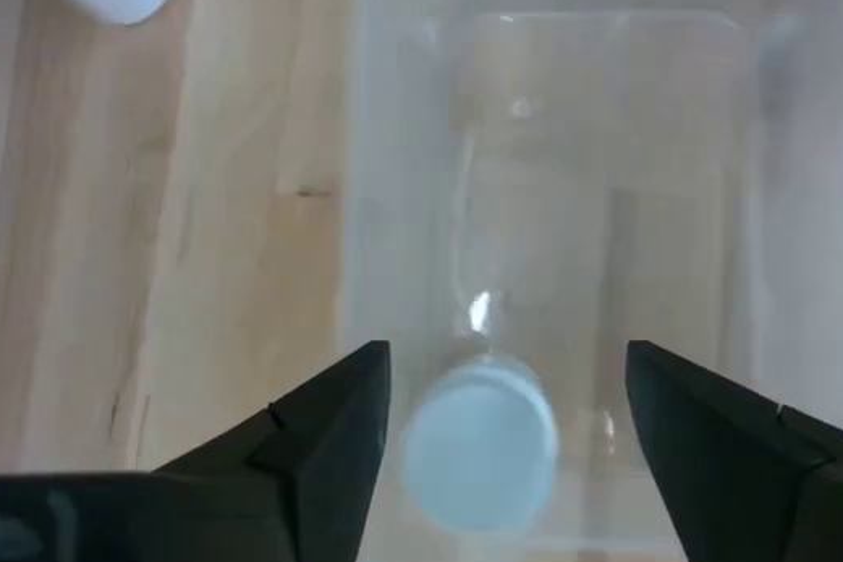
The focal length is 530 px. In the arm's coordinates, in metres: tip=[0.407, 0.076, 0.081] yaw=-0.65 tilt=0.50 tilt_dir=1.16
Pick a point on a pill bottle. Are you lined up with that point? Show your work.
Pill bottle: at (478, 460)
Where the gripper would land: (530, 360)
Gap right in the image ≈ -0.011 m
Gap up in the image ≈ -0.021 m
Image right, in the arm's axes = (cos(yaw), sin(yaw)) = (cos(-0.65), sin(-0.65)) = (0.796, -0.605)
Image up, in the arm's axes = (-sin(yaw), cos(yaw)) = (0.605, 0.796)
Move = gap right × image right + gap up × image up = -0.011 × (0.796, -0.605) + (-0.021) × (0.605, 0.796) = (-0.021, -0.010) m
New position = tip + move = (0.407, 0.076) + (-0.021, -0.010) = (0.386, 0.066) m
Distance to move = √((-0.021)² + (-0.010)²) = 0.023 m
Lined up (within 0.02 m)? 0.023 ≥ 0.02, so no
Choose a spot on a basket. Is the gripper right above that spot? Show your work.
Basket: at (555, 234)
Where the gripper would land: (530, 360)
Gap right in the image ≈ 0.011 m
Gap up in the image ≈ 0.047 m
Image right, in the arm's axes = (cos(yaw), sin(yaw)) = (cos(-0.65), sin(-0.65)) = (0.796, -0.605)
Image up, in the arm's axes = (-sin(yaw), cos(yaw)) = (0.605, 0.796)
Move = gap right × image right + gap up × image up = 0.011 × (0.796, -0.605) + 0.047 × (0.605, 0.796) = (0.037, 0.031) m
New position = tip + move = (0.407, 0.076) + (0.037, 0.031) = (0.444, 0.107) m
Distance to move = √(0.037² + 0.031²) = 0.048 m
Lined up (within 0.02 m)? 0.048 ≥ 0.02, so no
